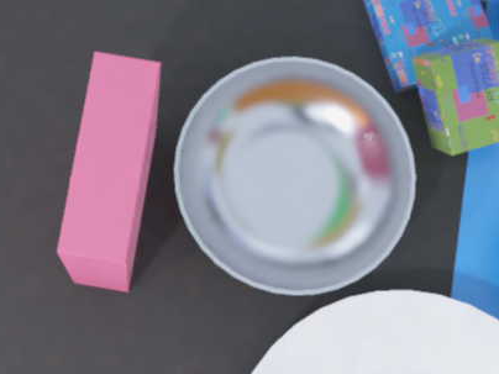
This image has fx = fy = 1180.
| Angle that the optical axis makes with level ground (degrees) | 79 |
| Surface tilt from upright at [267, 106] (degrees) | 59 |
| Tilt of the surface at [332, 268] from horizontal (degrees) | 47 |
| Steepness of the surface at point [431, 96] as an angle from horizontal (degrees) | 90 |
